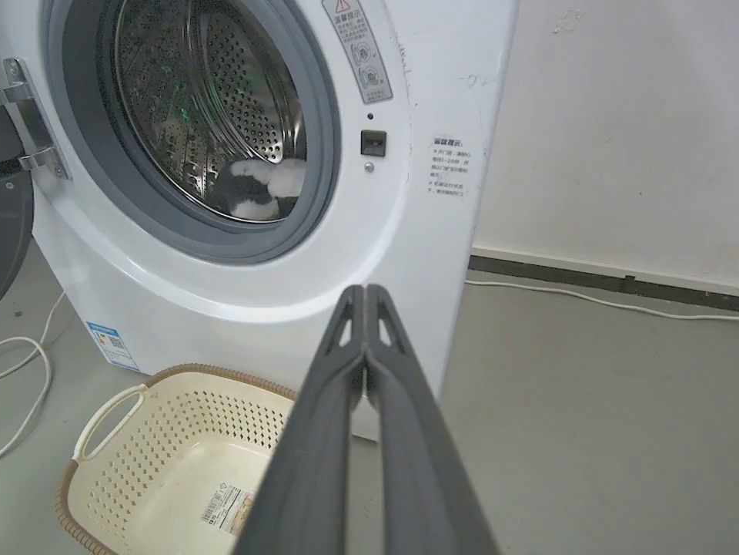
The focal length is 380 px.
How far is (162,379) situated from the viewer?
522mm

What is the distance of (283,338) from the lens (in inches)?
19.17

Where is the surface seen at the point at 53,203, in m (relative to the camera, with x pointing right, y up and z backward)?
(-0.417, 0.098, -0.469)

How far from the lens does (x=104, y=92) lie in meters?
0.435

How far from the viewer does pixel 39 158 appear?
1.385 feet

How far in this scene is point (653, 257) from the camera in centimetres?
83.2

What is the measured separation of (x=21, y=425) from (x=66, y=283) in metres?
0.287

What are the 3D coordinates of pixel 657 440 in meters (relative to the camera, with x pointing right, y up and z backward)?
(0.472, -0.268, -0.621)

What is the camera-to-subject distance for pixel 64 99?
1.273 feet

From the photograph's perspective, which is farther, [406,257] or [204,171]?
[204,171]

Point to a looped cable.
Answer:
(48,382)

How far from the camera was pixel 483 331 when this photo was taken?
32.09 inches

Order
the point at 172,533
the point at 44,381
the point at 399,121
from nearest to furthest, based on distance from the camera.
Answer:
the point at 399,121, the point at 172,533, the point at 44,381

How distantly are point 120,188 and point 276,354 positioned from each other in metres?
0.289

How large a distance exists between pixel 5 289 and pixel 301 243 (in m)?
0.388

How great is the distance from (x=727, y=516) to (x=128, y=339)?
952 mm

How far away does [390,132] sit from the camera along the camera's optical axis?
0.317 meters

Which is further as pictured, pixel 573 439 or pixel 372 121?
pixel 573 439
